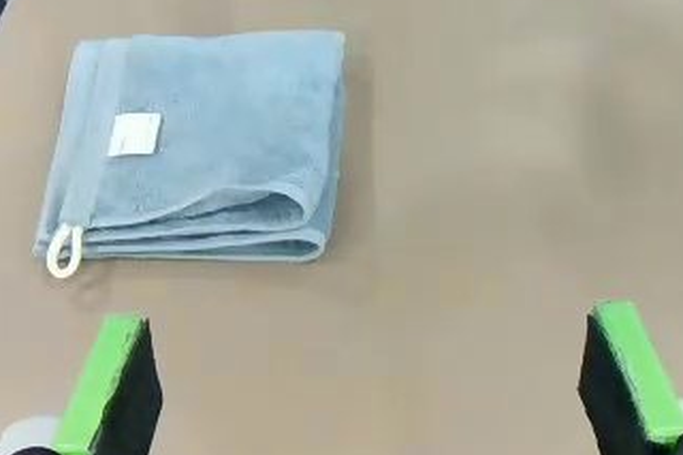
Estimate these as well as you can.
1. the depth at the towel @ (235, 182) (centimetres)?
46.8
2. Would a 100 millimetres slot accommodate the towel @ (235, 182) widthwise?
nope
